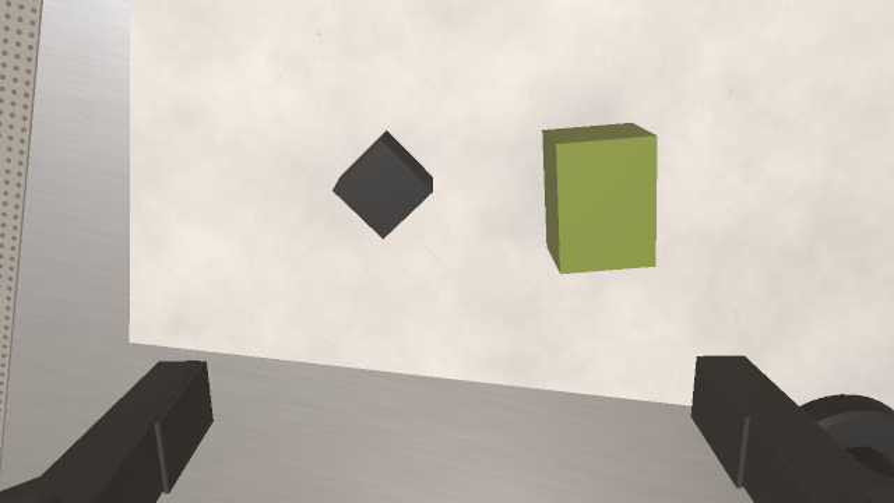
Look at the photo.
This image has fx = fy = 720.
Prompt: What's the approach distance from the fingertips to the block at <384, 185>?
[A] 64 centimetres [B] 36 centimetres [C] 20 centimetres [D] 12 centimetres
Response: [C] 20 centimetres

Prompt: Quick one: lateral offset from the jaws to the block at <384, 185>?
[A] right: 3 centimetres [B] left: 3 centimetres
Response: [B] left: 3 centimetres

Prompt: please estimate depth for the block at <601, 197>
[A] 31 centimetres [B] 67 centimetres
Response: [A] 31 centimetres

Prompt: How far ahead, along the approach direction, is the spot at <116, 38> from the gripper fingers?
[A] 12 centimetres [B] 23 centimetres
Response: [B] 23 centimetres

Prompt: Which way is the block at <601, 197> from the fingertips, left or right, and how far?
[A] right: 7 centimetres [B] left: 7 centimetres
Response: [A] right: 7 centimetres

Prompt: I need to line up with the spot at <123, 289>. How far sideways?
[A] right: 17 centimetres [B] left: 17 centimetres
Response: [B] left: 17 centimetres

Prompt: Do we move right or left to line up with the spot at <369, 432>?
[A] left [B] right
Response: [A] left

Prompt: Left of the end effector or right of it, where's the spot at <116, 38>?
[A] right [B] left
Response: [B] left

